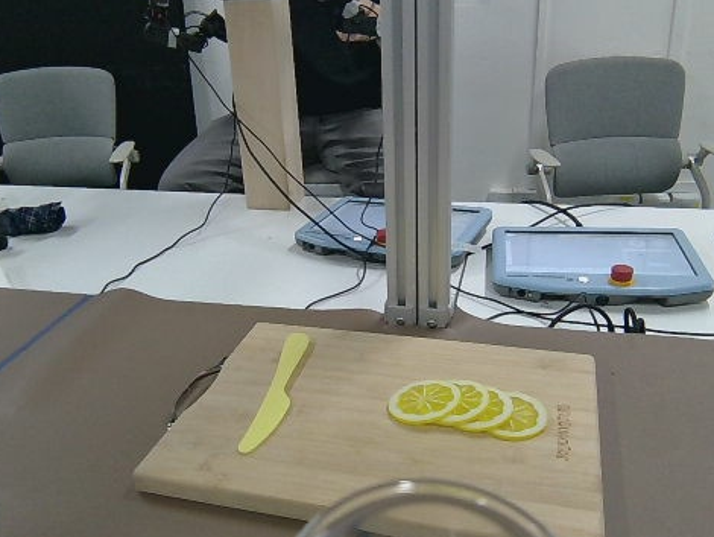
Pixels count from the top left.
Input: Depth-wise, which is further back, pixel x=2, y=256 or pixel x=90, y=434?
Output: pixel x=2, y=256
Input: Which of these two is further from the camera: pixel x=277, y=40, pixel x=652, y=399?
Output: pixel x=277, y=40
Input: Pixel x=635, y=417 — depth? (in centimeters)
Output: 58
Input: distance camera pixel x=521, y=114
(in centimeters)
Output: 251
